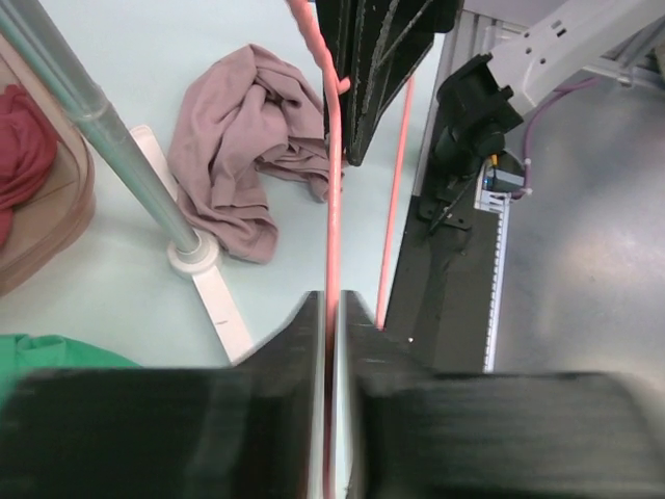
Operator: Range to the surface at (468, 437)?
Robot: Roughly 1.2 inches
Operator: Where along the depth axis is the surface at (461, 324), counting from the camera?
Robot: Roughly 18.3 inches
Operator: Pick the farther one: the surface at (191, 74) or the surface at (395, 258).
Robot: The surface at (191, 74)
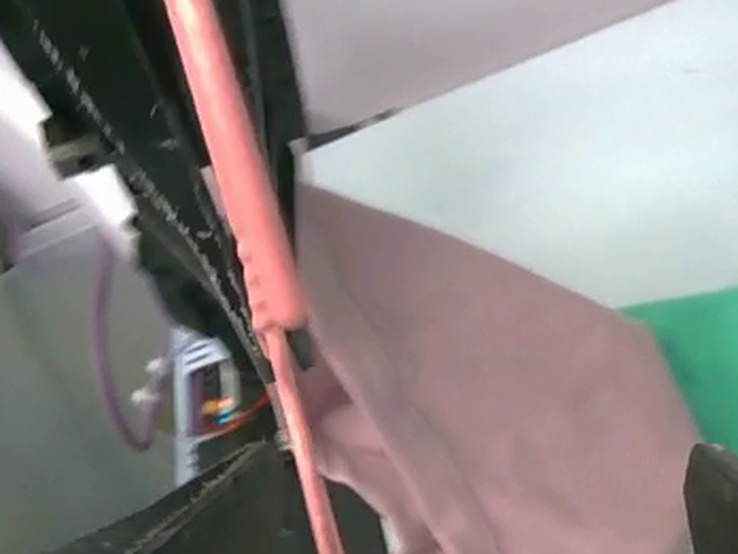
Operator: Range to the surface at (164, 160)?
Robot: Roughly 8.9 inches
Operator: Where along the depth axis is the surface at (113, 49), counting from the camera?
Robot: Roughly 8.3 inches
Operator: Pick the farther one: the surface at (107, 325) or the surface at (198, 457).
Robot: The surface at (107, 325)
